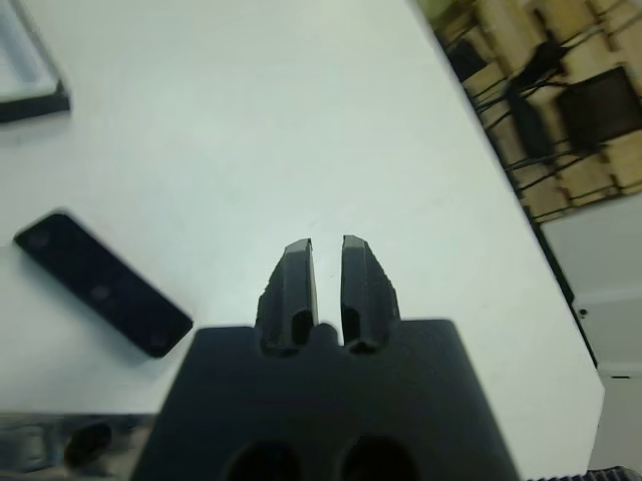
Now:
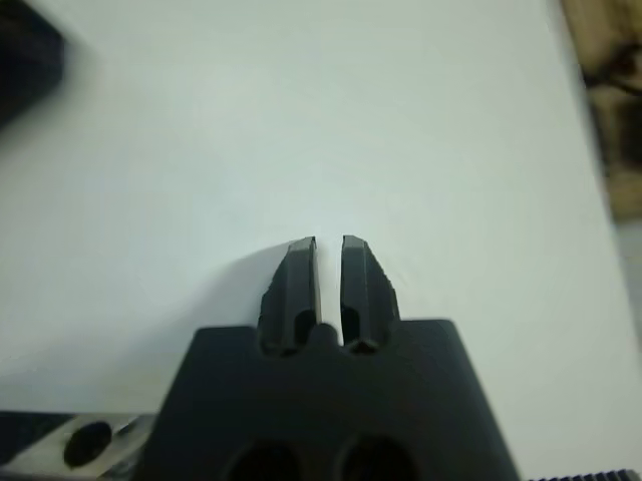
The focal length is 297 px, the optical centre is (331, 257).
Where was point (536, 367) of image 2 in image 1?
[432, 286]
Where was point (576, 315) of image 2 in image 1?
[471, 257]
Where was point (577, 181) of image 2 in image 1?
[467, 166]
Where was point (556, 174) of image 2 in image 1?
[444, 162]
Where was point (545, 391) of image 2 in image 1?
[443, 303]
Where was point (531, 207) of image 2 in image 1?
[420, 185]
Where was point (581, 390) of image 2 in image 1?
[482, 308]
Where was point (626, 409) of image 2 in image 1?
[543, 332]
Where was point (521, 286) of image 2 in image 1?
[414, 235]
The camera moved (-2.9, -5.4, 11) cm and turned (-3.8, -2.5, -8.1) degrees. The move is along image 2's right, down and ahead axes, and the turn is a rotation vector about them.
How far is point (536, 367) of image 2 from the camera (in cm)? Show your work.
Match in image 1: (432, 286)
Lens distortion: small
Corrected for the turn = (432, 286) rotated by (3.8, 2.5, 8.1) degrees = (442, 282)
Disparity in x = 442 - 536 = -94 px
Pixels from centre = 442 - 331 = 111 px
Depth = (focal length * move right - pixels from centre * move ahead) / disparity = (297 * (-2.9) - 111 * 11) / (-94) = (-861.3 - 1221) / (-94) = -2082.3 / (-94) = 22.2 cm
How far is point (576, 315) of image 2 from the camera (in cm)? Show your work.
Match in image 1: (471, 257)
Lens distortion: small
Corrected for the turn = (471, 257) rotated by (3.8, 2.5, 8.1) degrees = (487, 258)
Disparity in x = 487 - 576 = -89 px
Pixels from centre = 487 - 331 = 156 px
Depth = (focal length * move right - pixels from centre * move ahead) / disparity = (297 * (-2.9) - 156 * 11) / (-89) = (-861.3 - 1716) / (-89) = -2577.3 / (-89) = 29.0 cm
